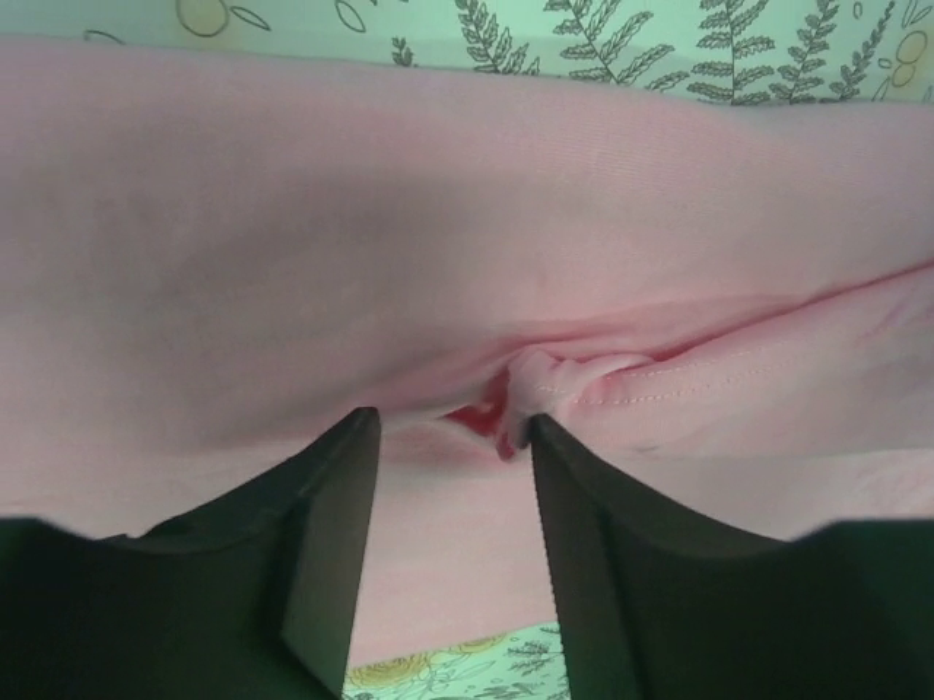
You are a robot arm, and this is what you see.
Does the extended centerline of the gripper come within 3 cm of the pink cloth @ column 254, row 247?
A) Yes
B) No
B) No
Range to the pink cloth?
A) 12 cm
B) 8 cm
C) 5 cm
D) 18 cm
A) 12 cm
